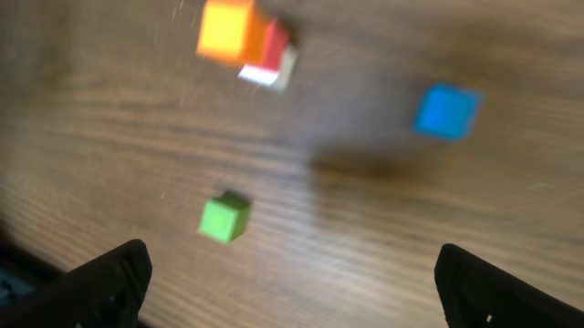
Q1. distance camera the small blue cube near x=446, y=111
Use cm. No need to be exact. Leave out the unit.
A1. 18

Q2. distance camera the green cube near x=224, y=219
Use cm. No need to be exact. Leave out the unit.
A2. 23

Q3. distance camera the red-and-white cube near x=273, y=56
Use cm. No need to be exact. Leave out the unit.
A3. 20

Q4. distance camera the spot at x=271, y=76
Use cm. No need to be exact. Leave out the unit.
A4. 22

Q5. distance camera the spot at x=169, y=234
Use cm. No need to be exact. Leave out the unit.
A5. 27

Q6. distance camera the spot at x=324, y=95
Use cm. No need to be exact. Leave out the unit.
A6. 23

Q7. 60 cm — is the spot at x=131, y=172 closer than that to the camera?
A7. yes

Q8. How far away from the viewer does the spot at x=467, y=263 sit, in cm? No need to be exact. Leave out the unit.
A8. 8

